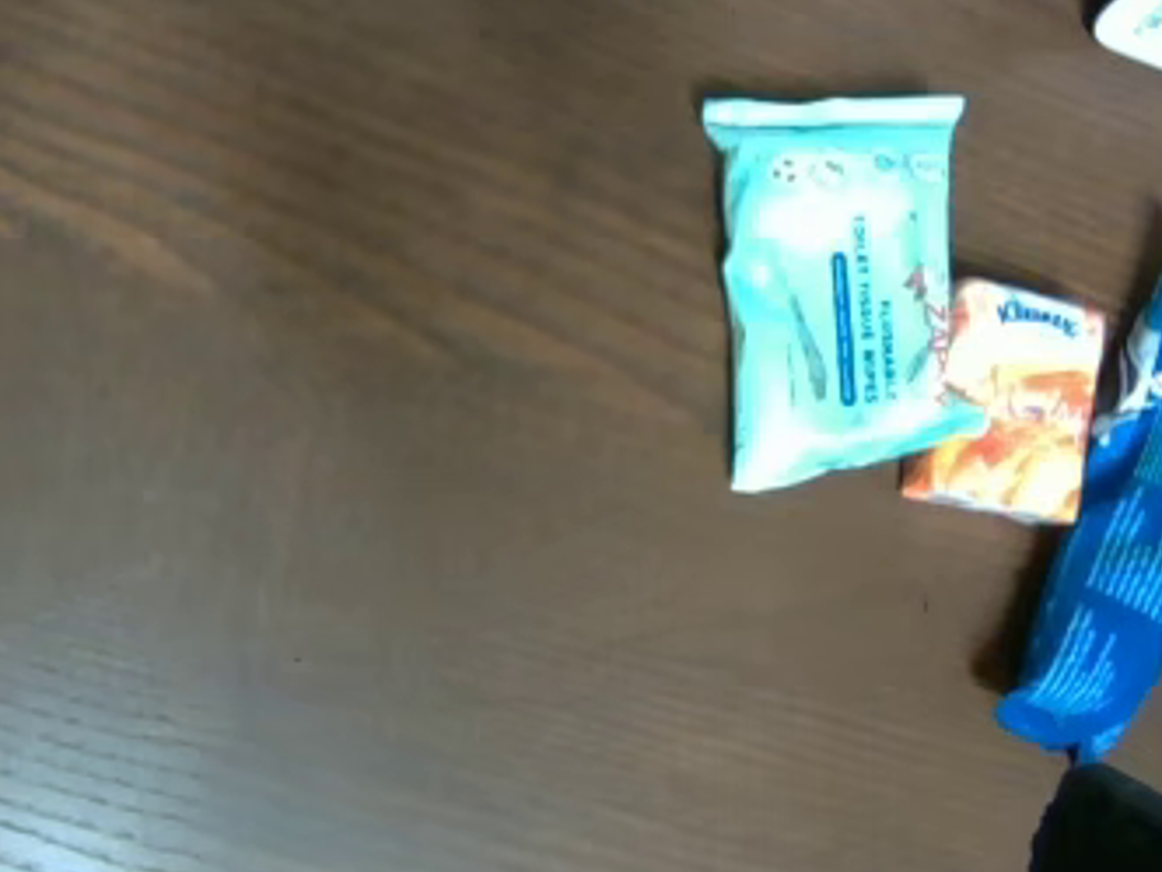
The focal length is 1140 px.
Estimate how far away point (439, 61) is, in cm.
37.0
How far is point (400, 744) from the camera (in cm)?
35.1
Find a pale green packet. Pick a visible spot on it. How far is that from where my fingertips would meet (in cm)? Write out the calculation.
Where the fingertips would meet: at (478, 825), depth ≈ 9.5 cm
Pale green packet: at (834, 190), depth ≈ 36.8 cm
Forward = object depth − fingertip depth = 36.8 − 9.5 = 27.3 cm
Right of the fingertips ≈ 11.3 cm
Down from the fingertips ≈ -10.9 cm
Straight-line distance = √(forward² + right² + down²) = √(27.3² + 11.3² + (-10.9)²) = 31.5 cm
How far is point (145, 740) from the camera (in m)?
0.334
